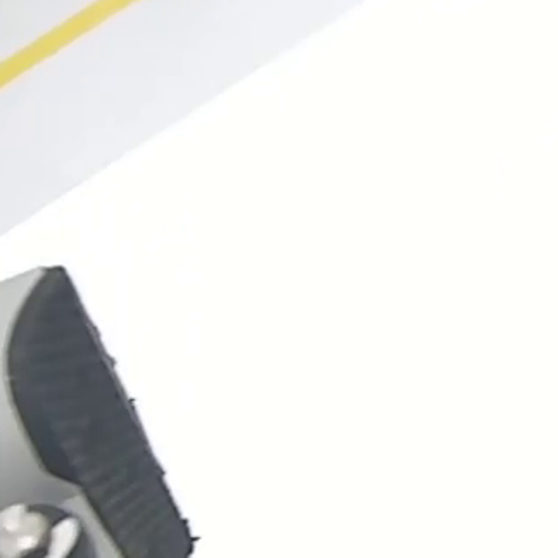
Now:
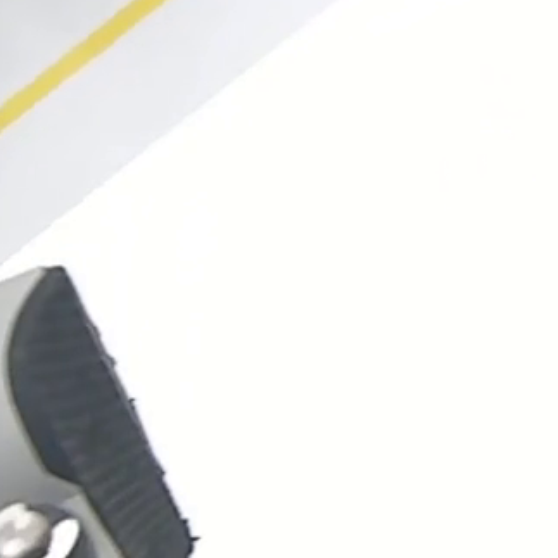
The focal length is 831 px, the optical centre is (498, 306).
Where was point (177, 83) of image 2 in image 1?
[163, 70]
